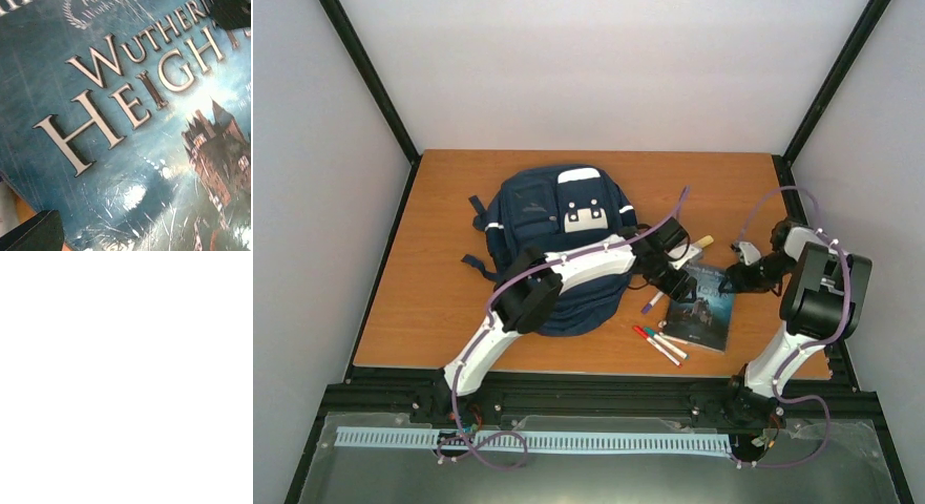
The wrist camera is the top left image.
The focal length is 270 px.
What's farther from the viewpoint: the spot at <58, 100> or the spot at <192, 101>?
spot at <192, 101>
How far is the spot at <63, 120> away from the spot at <139, 209>? Give it in centimeters. A rough figure will do. Just the number.
5
Work out how far the spot at <139, 209> is from the camera's viewpoint. Give it in centimeters. A rough figure will do. Just the number.
11
